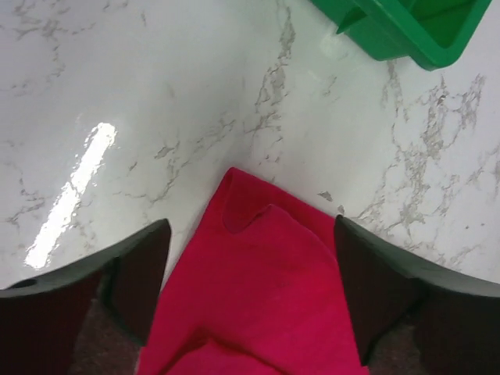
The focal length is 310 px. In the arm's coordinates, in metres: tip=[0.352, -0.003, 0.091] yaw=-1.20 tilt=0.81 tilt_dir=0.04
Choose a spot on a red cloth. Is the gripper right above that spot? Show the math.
Red cloth: at (252, 301)
Going straight down, the gripper lands at: (218, 202)
Error right in the image ~ 0.026 m
Error up in the image ~ -0.082 m
Image right, in the arm's axes = (cos(yaw), sin(yaw)) = (cos(-1.20), sin(-1.20)) = (0.362, -0.932)
Image up, in the arm's axes = (-sin(yaw), cos(yaw)) = (0.932, 0.362)
Move = error right * image right + error up * image up = 0.026 * (0.362, -0.932) + (-0.082) * (0.932, 0.362) = (-0.067, -0.054) m
New position = tip + move = (0.352, -0.003) + (-0.067, -0.054) = (0.285, -0.057) m
Length of the move = sqrt((-0.067)**2 + (-0.054)**2) = 0.086 m
Lined up (within 0.02 m)? 0.086 >= 0.02, so no
